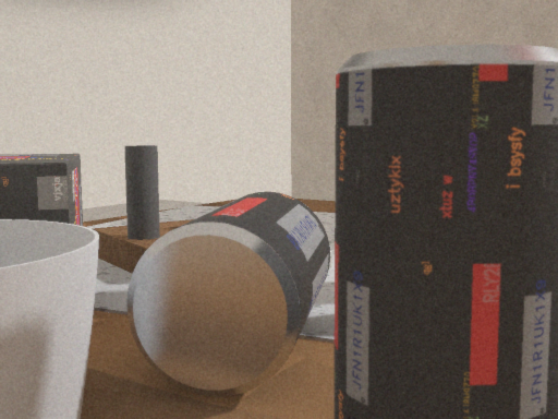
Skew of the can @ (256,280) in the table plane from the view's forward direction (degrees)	10
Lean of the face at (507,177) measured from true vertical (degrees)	0
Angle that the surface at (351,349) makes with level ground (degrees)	90
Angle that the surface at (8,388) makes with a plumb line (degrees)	8
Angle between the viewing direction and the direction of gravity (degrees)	83
